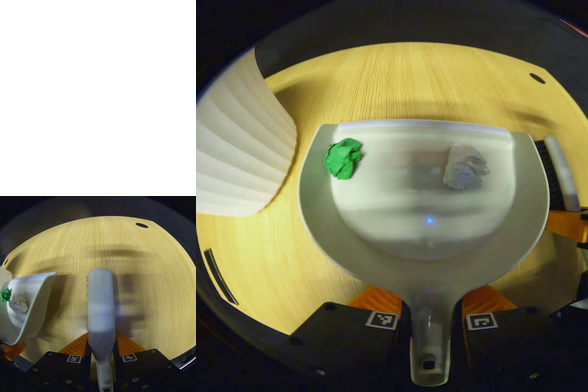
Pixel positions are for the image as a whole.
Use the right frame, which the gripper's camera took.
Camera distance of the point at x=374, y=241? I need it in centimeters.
14.8

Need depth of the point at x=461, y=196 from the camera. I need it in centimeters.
15.0

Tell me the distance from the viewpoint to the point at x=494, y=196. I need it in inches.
5.6

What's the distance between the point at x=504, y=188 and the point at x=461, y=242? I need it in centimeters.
7.3

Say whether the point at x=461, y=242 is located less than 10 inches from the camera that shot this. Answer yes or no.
Yes

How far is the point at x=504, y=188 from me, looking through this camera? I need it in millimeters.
142

